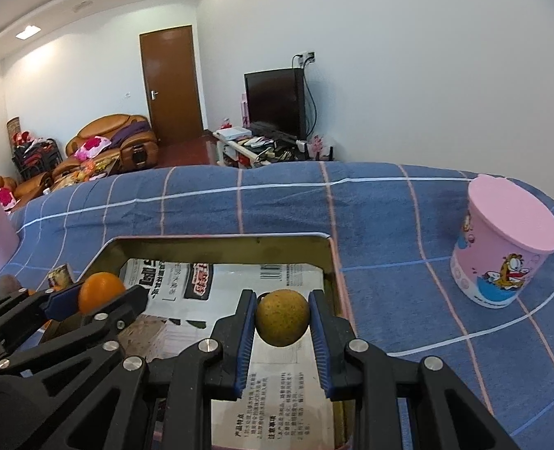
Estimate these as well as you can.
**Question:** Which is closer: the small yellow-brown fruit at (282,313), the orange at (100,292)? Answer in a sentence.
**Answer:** The small yellow-brown fruit is in front.

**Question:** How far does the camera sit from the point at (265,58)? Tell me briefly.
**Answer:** Around 1.736 meters.

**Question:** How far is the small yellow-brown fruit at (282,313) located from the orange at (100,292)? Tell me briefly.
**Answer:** Straight line: 0.115 meters.

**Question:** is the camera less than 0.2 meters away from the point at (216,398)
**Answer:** Yes.

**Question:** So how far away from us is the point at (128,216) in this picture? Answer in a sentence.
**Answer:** The depth is 0.261 meters.

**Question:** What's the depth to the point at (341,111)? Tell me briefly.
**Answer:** Roughly 1.254 meters from the viewpoint.

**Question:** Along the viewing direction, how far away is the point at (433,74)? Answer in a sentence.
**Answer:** The camera is 0.706 meters from the point at (433,74).

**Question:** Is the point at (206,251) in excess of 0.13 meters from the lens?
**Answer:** Yes.

